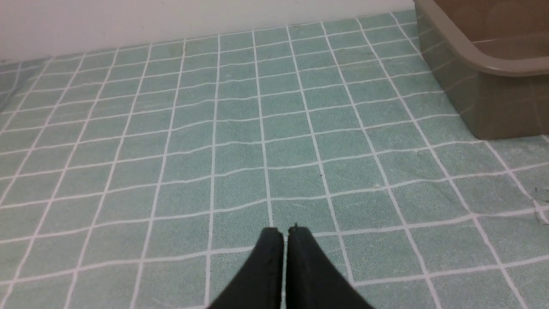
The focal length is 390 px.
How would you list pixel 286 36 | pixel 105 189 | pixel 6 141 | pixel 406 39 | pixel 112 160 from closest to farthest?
pixel 105 189 < pixel 112 160 < pixel 6 141 < pixel 406 39 < pixel 286 36

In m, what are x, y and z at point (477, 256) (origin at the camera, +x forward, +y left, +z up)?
(0.256, -0.134, -0.067)

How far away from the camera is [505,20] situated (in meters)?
0.441

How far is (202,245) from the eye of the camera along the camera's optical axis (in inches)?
11.33

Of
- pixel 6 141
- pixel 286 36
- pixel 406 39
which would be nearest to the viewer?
pixel 6 141

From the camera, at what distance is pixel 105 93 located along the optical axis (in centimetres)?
47.2

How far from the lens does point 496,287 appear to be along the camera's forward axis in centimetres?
23.9

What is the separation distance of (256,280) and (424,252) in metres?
0.211

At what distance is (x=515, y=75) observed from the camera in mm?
256

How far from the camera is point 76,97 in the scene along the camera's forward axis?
1.544 ft

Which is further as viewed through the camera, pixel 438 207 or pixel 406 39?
pixel 406 39

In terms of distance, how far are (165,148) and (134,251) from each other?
0.118 m

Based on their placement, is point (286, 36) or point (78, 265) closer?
point (78, 265)

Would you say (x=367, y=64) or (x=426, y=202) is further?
(x=367, y=64)

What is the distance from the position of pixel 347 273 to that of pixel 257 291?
0.192 m

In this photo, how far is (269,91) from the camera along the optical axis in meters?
0.434

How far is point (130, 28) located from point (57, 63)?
112 millimetres

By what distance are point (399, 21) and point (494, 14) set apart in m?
0.118

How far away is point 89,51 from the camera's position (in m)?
0.568

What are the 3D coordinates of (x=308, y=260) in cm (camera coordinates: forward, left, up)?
(9.3, -0.8, -2.5)

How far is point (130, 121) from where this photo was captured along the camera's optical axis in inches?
16.59

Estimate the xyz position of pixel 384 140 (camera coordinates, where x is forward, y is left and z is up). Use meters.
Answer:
(0.351, -0.099, 0.012)
